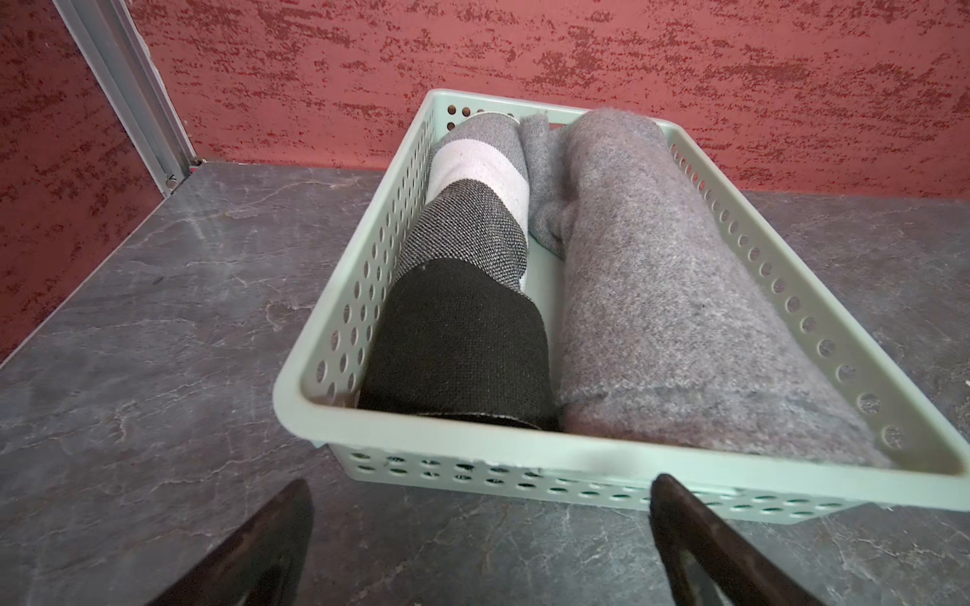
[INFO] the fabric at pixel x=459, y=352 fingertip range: 63 mm
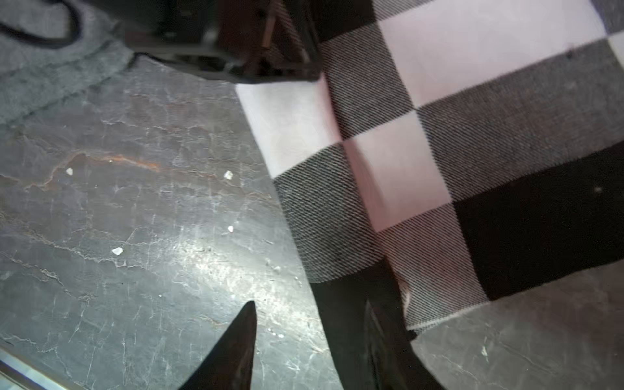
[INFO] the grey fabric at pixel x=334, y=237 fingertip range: 66 mm
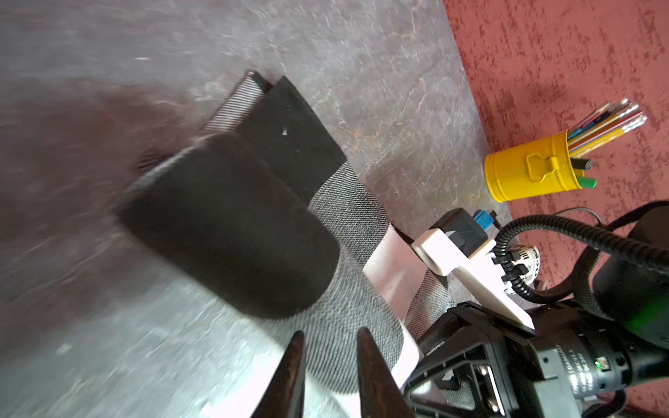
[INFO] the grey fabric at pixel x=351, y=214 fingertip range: 141 mm
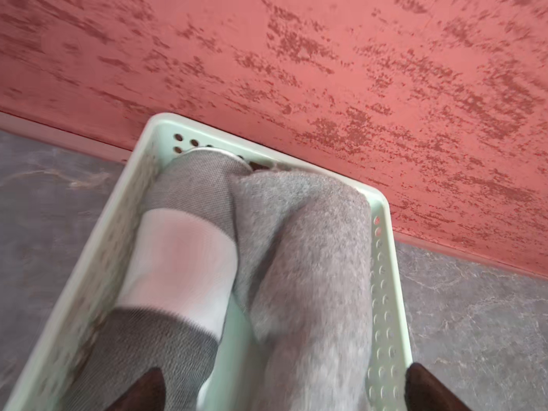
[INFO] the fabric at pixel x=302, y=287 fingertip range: 103 mm
